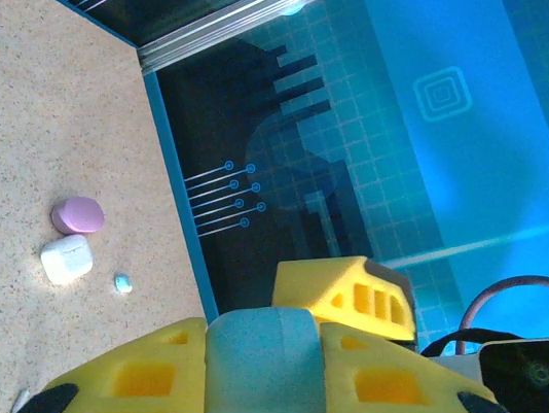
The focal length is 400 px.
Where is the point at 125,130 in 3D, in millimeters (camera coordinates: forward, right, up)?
(611, -231, 118)

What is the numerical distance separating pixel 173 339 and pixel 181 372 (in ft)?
0.047

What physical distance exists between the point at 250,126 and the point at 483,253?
443mm

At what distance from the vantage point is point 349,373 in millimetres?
68

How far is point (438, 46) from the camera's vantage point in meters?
0.647

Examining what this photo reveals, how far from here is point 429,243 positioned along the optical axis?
654mm

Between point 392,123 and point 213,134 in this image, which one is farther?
point 213,134

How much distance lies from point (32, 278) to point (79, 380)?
381 mm

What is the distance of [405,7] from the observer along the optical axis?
0.660m

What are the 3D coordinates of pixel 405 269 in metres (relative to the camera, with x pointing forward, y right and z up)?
(0.664, 0.214, -0.102)

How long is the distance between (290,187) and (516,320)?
1.320 ft

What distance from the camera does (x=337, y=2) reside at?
2.261 ft

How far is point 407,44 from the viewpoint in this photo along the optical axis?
659 mm

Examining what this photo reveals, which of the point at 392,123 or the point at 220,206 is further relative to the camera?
the point at 220,206

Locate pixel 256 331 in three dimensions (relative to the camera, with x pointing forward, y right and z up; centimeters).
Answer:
(8.0, -0.4, -2.5)

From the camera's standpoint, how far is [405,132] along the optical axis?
66.2 centimetres

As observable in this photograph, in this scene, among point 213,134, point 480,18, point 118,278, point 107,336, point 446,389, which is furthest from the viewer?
point 213,134

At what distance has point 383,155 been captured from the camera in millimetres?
671

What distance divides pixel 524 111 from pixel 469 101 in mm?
80

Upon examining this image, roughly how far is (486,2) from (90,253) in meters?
0.687

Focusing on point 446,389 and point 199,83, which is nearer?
point 446,389

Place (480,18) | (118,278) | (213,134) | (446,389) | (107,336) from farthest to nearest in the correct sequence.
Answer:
1. (213,134)
2. (480,18)
3. (118,278)
4. (107,336)
5. (446,389)

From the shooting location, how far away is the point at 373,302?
0.151 meters
